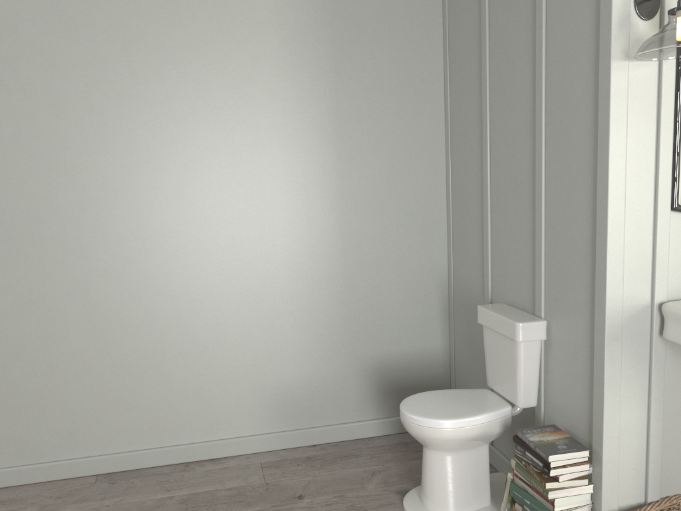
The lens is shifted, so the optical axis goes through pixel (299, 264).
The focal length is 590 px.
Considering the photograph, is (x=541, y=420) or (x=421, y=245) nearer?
(x=541, y=420)

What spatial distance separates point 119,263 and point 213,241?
443 mm

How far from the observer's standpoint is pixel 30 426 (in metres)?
2.74

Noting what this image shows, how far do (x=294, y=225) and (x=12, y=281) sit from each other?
4.28 feet

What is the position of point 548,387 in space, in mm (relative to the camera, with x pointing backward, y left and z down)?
(-2207, -934, 461)

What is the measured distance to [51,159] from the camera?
2.59m

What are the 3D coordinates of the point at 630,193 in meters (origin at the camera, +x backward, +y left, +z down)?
(-1.81, -1.02, -0.22)

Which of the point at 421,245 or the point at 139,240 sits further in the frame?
the point at 421,245

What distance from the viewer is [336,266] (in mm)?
2890

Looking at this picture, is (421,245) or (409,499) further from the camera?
(421,245)

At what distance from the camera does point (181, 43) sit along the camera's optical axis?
2.62 metres

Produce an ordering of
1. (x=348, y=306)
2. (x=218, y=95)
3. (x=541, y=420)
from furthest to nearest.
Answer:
(x=348, y=306) > (x=218, y=95) > (x=541, y=420)

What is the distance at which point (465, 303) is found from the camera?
2.85m

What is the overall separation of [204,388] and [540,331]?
1.56 m

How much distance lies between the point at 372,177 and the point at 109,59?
4.29ft

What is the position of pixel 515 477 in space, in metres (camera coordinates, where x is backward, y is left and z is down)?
(-2.13, -0.78, 0.77)

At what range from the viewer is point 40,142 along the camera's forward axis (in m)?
2.58

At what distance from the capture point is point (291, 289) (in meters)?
2.87

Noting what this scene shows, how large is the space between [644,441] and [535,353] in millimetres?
438

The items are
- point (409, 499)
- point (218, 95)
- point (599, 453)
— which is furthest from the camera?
point (218, 95)

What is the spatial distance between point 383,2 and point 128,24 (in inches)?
46.1

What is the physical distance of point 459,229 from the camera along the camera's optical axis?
2.84 m

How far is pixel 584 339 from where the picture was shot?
1969 millimetres
